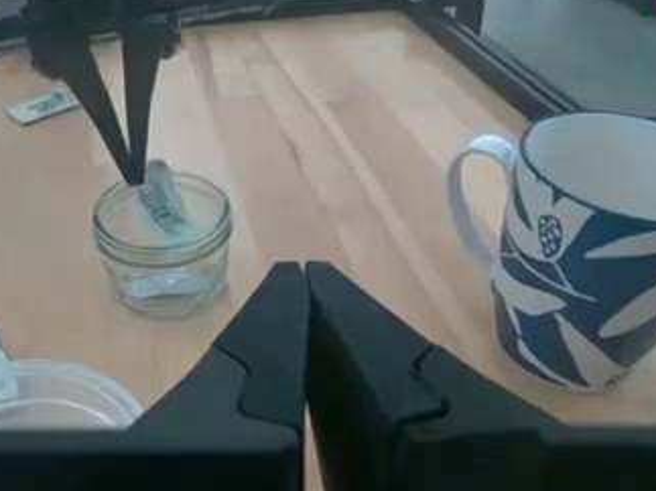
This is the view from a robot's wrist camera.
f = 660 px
The mug — how far ahead of the fingertips along the approach axis? Reply in plain English.
Roughly 0.133 m.
how much do we shift the wrist sideways to center the fingers on the mug
Reply in plain English.
0.127 m to the right or so.
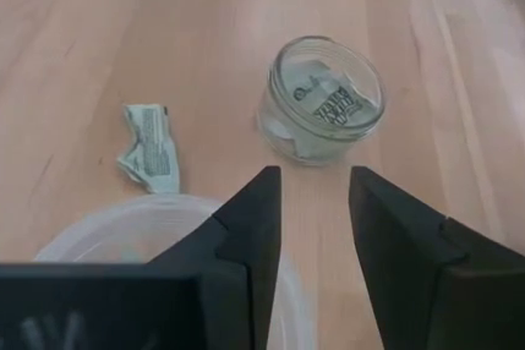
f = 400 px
The wide translucent white plastic cup — how far ahead of the fingertips along the approach axis? Reply in plain English.
Roughly 0.040 m.
how much do we shift the wrist sideways to center the fingers on the wide translucent white plastic cup
Reply in plain English.
0.073 m to the left or so.
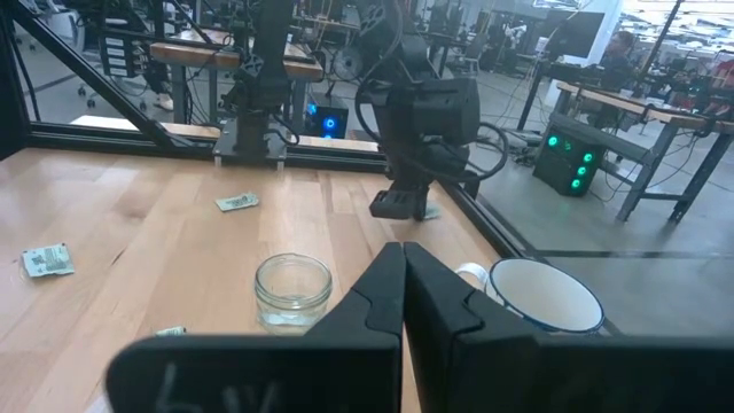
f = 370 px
The mug — how far ahead of the fingertips along the approach axis? Reply in plain English.
Roughly 0.175 m.
how much do we shift the wrist sideways to center the fingers on the mug
Reply in plain English.
0.122 m to the right or so.
